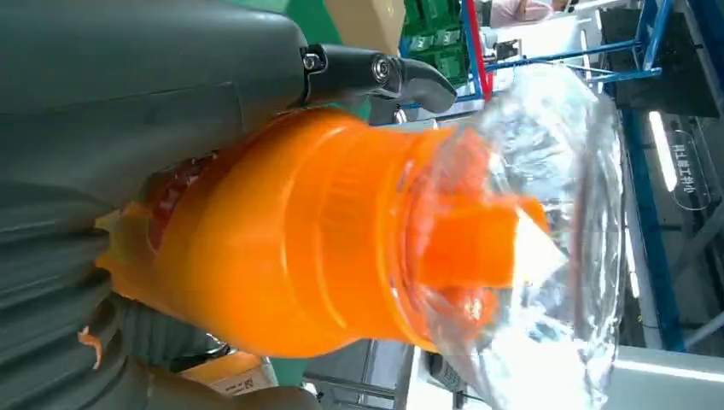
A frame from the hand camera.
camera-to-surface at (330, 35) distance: 82.6 centimeters
